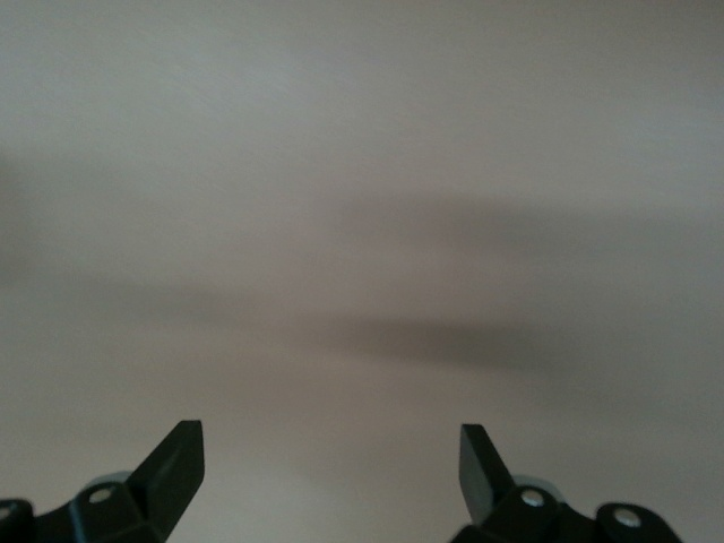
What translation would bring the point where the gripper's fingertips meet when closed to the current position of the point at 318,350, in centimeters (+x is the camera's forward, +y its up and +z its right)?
(17.9, 0.0, -2.6)

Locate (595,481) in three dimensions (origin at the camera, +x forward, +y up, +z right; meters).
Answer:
(0.360, -0.173, 0.192)

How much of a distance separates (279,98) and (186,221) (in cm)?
11.2

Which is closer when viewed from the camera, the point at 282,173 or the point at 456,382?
the point at 282,173

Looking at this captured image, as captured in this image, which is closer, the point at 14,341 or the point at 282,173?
the point at 282,173

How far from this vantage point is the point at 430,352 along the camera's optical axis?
0.34 meters

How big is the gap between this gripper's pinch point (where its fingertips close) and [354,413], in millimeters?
200

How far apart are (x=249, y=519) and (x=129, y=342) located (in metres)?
0.19

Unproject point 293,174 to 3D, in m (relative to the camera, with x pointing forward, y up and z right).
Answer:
(0.309, 0.070, -0.050)

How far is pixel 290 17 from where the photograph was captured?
283 millimetres

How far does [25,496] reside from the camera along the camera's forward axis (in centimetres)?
39.5

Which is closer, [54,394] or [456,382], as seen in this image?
[456,382]

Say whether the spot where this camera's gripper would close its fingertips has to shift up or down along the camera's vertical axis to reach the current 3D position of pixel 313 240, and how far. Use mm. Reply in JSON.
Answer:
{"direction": "up", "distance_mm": 84}

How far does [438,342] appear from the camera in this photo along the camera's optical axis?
1.103ft

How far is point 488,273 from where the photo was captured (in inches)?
12.59

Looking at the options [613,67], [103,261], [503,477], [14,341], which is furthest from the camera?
[14,341]

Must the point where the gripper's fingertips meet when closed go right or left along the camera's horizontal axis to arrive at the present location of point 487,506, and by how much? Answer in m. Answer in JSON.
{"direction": "right", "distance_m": 0.044}

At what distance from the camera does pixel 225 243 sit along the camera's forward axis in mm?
325

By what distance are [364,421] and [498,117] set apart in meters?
0.25

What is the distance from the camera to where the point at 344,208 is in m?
0.31

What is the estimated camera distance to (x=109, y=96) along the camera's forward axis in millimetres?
302

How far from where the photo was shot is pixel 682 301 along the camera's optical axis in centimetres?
31.6

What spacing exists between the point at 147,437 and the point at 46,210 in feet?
0.66

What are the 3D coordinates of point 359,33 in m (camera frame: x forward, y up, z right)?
(0.284, 0.156, -0.004)

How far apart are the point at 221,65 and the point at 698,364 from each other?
409mm

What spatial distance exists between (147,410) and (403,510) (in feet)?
0.77

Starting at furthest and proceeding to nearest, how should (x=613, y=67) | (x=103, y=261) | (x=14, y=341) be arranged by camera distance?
1. (x=14, y=341)
2. (x=103, y=261)
3. (x=613, y=67)
